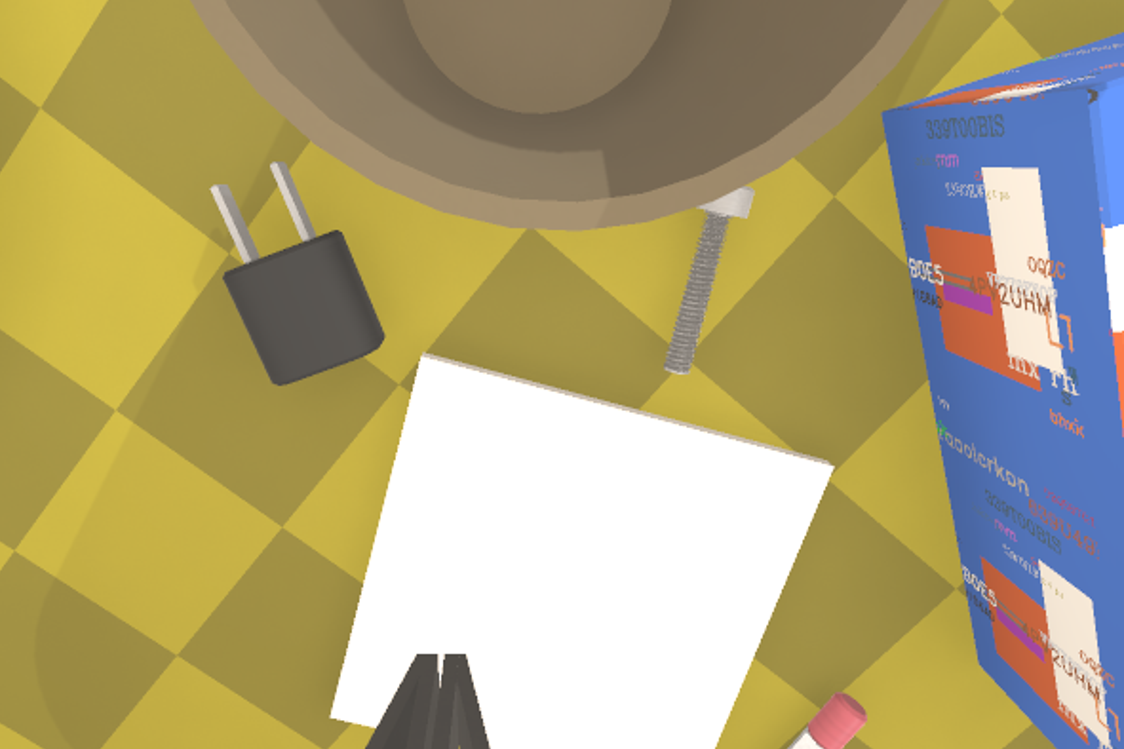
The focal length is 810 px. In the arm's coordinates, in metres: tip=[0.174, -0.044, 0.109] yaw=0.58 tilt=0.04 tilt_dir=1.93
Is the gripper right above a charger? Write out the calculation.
Charger: at (299, 295)
Spot straight below the gripper: (467, 479)
Gap right in the picture: about -0.032 m
Gap up in the picture: about 0.045 m
Picture right, in the arm's axes = (cos(yaw), sin(yaw)) = (cos(0.58), sin(0.58)) = (0.836, 0.548)
Picture up, in the arm's axes = (-sin(yaw), cos(yaw)) = (-0.548, 0.836)
Move = gap right * picture right + gap up * picture up = -0.032 * (0.836, 0.548) + 0.045 * (-0.548, 0.836) = (-0.051, 0.020) m
New position = tip + move = (0.174, -0.044) + (-0.051, 0.020) = (0.123, -0.024) m
Distance to move = sqrt((-0.051)^2 + 0.020^2) = 0.055 m
Lined up (within 0.02 m)? 0.055 >= 0.02, so no
